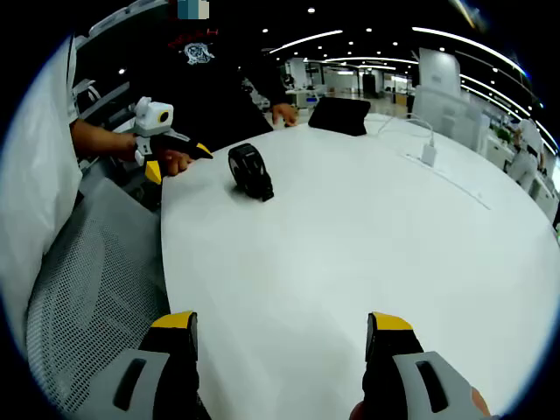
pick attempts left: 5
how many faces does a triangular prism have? a triangular prism has five faces.
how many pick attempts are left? 5 attempts
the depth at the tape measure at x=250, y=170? approx. 0.301 m
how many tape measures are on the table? there's one tape measure on the table.
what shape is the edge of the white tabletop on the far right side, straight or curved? it looks curved in this view.
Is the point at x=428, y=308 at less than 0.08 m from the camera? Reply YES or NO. NO
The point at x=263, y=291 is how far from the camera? approx. 0.187 m
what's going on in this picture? a white table in an office holds a black tape measure and a dark tablet-like object, with a person in dark clothes at the far side and gripper fingers in the foreground.
